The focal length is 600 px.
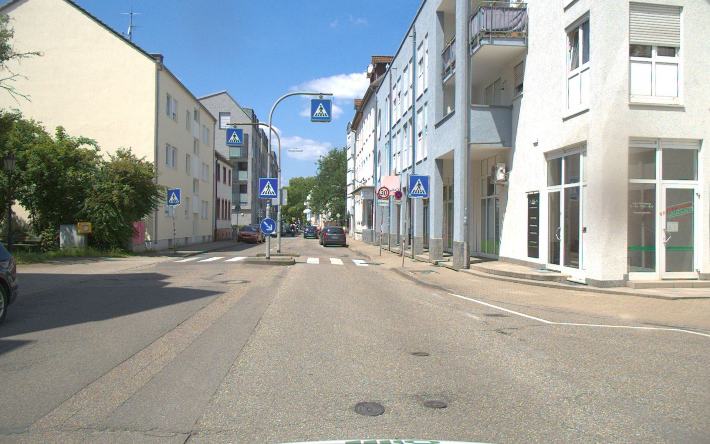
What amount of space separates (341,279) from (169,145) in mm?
20964

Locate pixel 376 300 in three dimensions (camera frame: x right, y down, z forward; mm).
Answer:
(334, 1675, 12819)

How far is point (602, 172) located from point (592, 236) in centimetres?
147

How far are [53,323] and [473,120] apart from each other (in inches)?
553

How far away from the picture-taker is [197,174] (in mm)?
43058

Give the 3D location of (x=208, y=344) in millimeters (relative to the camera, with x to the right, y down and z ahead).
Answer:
(-2001, 1575, 7810)

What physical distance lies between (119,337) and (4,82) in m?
28.8

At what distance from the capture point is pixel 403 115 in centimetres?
3152

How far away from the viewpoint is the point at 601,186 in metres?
13.7

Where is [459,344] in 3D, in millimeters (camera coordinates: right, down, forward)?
(1301, 1574, 7848)

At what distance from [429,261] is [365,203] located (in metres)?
28.6

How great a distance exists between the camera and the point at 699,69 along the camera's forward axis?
14.2 meters

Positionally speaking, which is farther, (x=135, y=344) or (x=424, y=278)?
(x=424, y=278)

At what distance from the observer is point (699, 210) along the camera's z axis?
14.2 meters

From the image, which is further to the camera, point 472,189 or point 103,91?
point 103,91

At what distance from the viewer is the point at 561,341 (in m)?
8.24

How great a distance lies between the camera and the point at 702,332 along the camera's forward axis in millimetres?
9304

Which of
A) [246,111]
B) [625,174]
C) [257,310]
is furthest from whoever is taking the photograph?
[246,111]

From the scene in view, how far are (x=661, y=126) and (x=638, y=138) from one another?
0.61 metres

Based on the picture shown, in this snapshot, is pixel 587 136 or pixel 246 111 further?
pixel 246 111

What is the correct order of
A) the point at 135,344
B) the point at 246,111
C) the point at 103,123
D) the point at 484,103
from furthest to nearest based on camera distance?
1. the point at 246,111
2. the point at 103,123
3. the point at 484,103
4. the point at 135,344

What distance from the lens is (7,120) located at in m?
28.6

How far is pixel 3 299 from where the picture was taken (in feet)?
29.6
